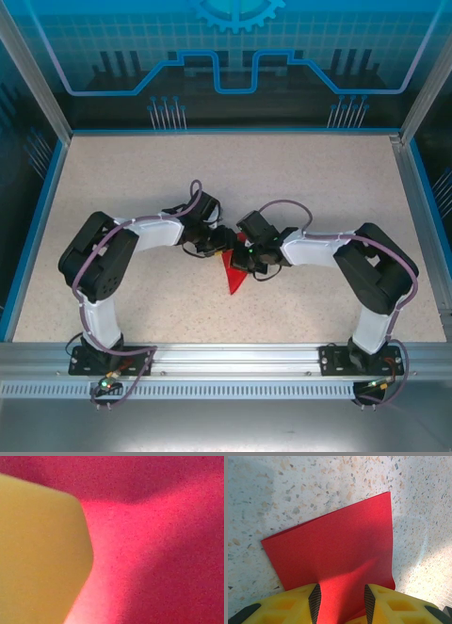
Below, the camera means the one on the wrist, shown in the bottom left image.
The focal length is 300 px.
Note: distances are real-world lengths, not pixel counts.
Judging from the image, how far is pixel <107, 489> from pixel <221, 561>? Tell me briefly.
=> Roughly 3.4 centimetres.
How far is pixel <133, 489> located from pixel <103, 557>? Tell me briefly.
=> About 2.2 centimetres.
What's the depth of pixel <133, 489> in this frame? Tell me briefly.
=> It's about 7.6 centimetres away.
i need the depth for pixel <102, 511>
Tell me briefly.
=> Pixel <102, 511> sits about 8.2 centimetres away.
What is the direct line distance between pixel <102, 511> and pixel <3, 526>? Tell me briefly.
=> Around 4.7 centimetres.
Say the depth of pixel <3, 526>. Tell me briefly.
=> Somewhere near 3.6 centimetres.
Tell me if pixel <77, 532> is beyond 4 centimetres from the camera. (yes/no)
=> Yes
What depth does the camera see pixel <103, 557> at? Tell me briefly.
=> Maybe 8.5 centimetres.
